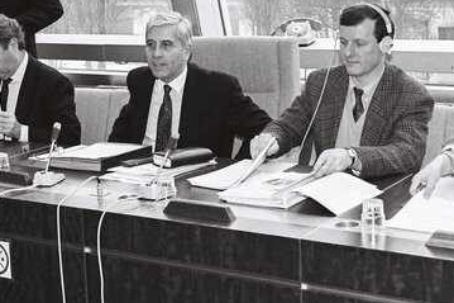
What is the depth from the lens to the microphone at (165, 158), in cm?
289.6
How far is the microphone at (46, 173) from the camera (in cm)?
279.7
